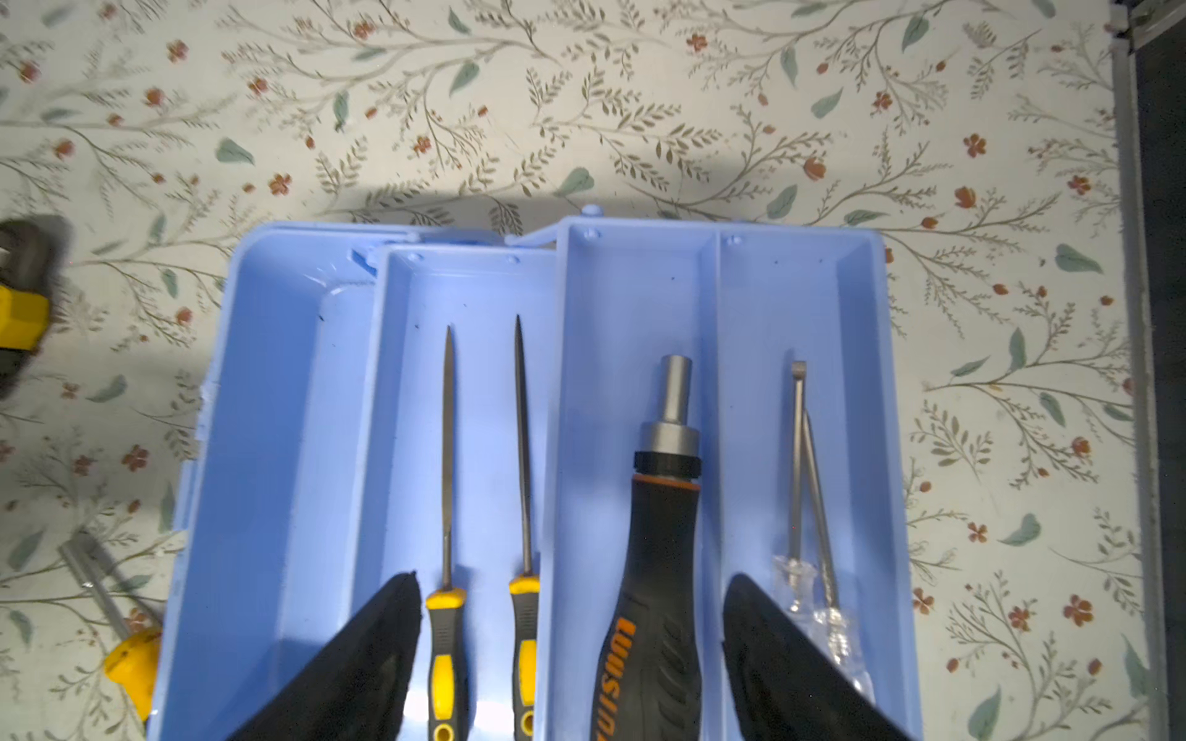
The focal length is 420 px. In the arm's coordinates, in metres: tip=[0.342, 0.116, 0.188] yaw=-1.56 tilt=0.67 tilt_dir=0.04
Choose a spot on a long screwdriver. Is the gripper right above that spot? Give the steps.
Long screwdriver: pixel (648, 665)
Where the gripper would land: (570, 535)
Offset right in the image ~ 0.025 m
Offset up in the image ~ -0.032 m
Image right, in the arm's axes = (cos(yaw), sin(yaw)) = (cos(-1.56), sin(-1.56)) = (0.011, -1.000)
Image up, in the arm's axes = (-sin(yaw), cos(yaw)) = (1.000, 0.011)
Move = offset right * image right + offset up * image up = 0.025 * (0.011, -1.000) + (-0.032) * (1.000, 0.011) = (-0.032, -0.025) m
New position = tip + move = (0.342, 0.116) + (-0.032, -0.025) = (0.310, 0.091) m
Length of the move = sqrt((-0.032)**2 + (-0.025)**2) = 0.041 m
Lined up (within 0.02 m)? 0.041 >= 0.02, so no
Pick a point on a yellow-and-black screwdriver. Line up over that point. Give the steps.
Yellow-and-black screwdriver: pixel (525, 585)
Where the gripper would land: (570, 535)
Offset right in the image ~ -0.020 m
Offset up in the image ~ -0.022 m
Image right, in the arm's axes = (cos(yaw), sin(yaw)) = (cos(-1.56), sin(-1.56)) = (0.011, -1.000)
Image up, in the arm's axes = (-sin(yaw), cos(yaw)) = (1.000, 0.011)
Move = offset right * image right + offset up * image up = -0.020 * (0.011, -1.000) + (-0.022) * (1.000, 0.011) = (-0.022, 0.020) m
New position = tip + move = (0.342, 0.116) + (-0.022, 0.020) = (0.320, 0.136) m
Length of the move = sqrt((-0.022)**2 + 0.020**2) = 0.030 m
Lined up to begin with (within 0.02 m)? 0.030 >= 0.02, so no
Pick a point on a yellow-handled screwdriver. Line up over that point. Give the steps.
Yellow-handled screwdriver: pixel (130, 665)
Where the gripper would land: (570, 535)
Offset right in the image ~ -0.254 m
Offset up in the image ~ -0.080 m
Image right, in the arm's axes = (cos(yaw), sin(yaw)) = (cos(-1.56), sin(-1.56)) = (0.011, -1.000)
Image up, in the arm's axes = (-sin(yaw), cos(yaw)) = (1.000, 0.011)
Move = offset right * image right + offset up * image up = -0.254 * (0.011, -1.000) + (-0.080) * (1.000, 0.011) = (-0.083, 0.253) m
New position = tip + move = (0.342, 0.116) + (-0.083, 0.253) = (0.259, 0.369) m
Length of the move = sqrt((-0.083)**2 + 0.253**2) = 0.266 m
Lined up to begin with (within 0.02 m)? 0.266 >= 0.02, so no
